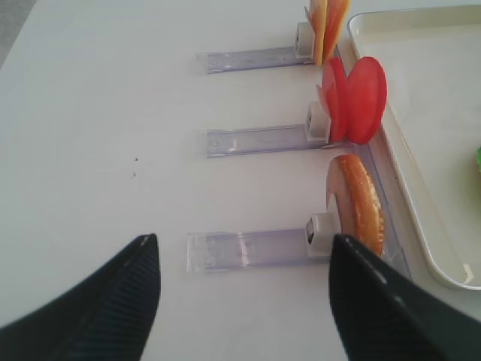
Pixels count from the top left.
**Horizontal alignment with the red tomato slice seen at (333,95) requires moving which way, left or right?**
Right.

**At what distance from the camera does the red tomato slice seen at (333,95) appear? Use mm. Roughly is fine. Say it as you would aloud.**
Three hundred forty millimetres.

